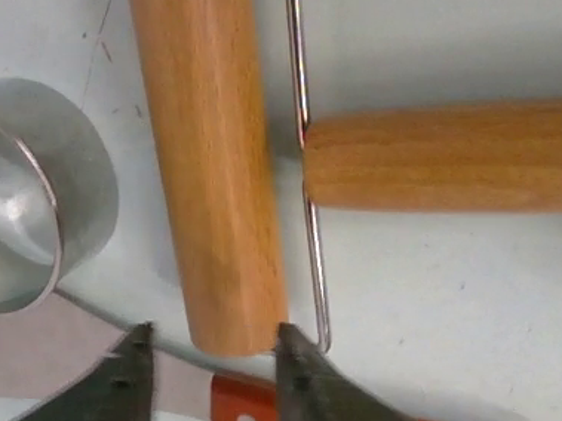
Q: Estimate the true distance between the surface at (x=324, y=168) and the surface at (x=45, y=323). [centimeters]
A: 13.6
Q: how far away is the surface at (x=221, y=183) from the camera in this shot
[centimeters]
A: 16.4
Q: Report the depth value at the surface at (x=45, y=323). [centimeters]
A: 23.3
Q: Which is closer to the camera if you compare the surface at (x=326, y=396) and the surface at (x=157, y=54)?
A: surface at (x=326, y=396)
Q: At what distance from the camera does the surface at (x=352, y=186) appear in centimeters?
A: 15.7
Q: Find the distance between the surface at (x=410, y=140) and the camera. [centimeters]
A: 15.0
Q: depth from camera for the surface at (x=324, y=168)
[centimeters]
A: 15.7
Q: Between the surface at (x=326, y=396) and the surface at (x=410, y=140), what's the distance in centimeters?
A: 7.3
